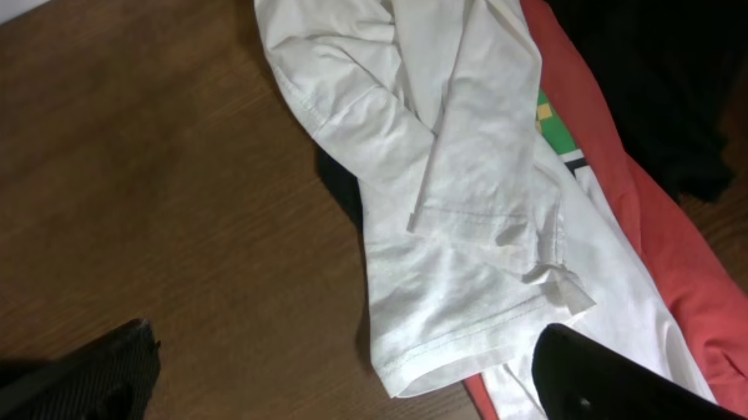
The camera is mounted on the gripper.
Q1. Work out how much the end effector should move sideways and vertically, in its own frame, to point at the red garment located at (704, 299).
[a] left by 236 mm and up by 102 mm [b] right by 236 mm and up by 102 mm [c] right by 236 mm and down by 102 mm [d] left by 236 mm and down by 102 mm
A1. c

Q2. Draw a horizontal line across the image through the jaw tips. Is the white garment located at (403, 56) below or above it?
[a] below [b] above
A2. b

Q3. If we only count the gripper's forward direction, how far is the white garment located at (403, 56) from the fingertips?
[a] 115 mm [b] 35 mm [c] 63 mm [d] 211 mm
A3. d

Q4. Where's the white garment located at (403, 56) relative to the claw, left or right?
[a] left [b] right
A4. b

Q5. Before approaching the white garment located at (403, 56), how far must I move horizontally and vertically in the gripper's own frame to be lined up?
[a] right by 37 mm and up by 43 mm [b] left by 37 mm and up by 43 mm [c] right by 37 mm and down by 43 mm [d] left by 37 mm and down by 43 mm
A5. a

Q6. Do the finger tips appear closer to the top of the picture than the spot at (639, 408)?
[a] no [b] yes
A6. b

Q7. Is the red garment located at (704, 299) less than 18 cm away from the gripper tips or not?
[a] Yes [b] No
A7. b

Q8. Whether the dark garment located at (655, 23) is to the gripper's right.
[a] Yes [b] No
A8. a

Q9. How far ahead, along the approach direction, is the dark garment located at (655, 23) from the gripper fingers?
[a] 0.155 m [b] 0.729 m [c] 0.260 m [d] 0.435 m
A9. c

